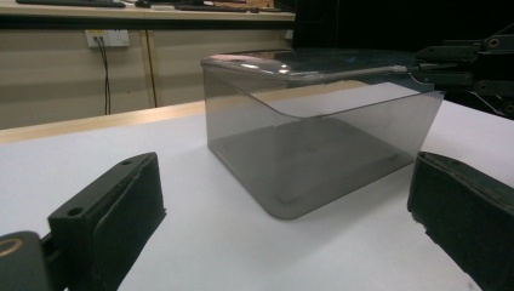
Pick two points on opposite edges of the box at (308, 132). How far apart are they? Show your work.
True span ≈ 24.9 cm
Edge pixels: (208, 138), (429, 126)
Apparent span = √((429 − 208)² + (138 − 126)²) = 221 px
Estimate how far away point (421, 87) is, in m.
0.239
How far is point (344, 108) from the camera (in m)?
0.202
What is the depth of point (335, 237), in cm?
21.6
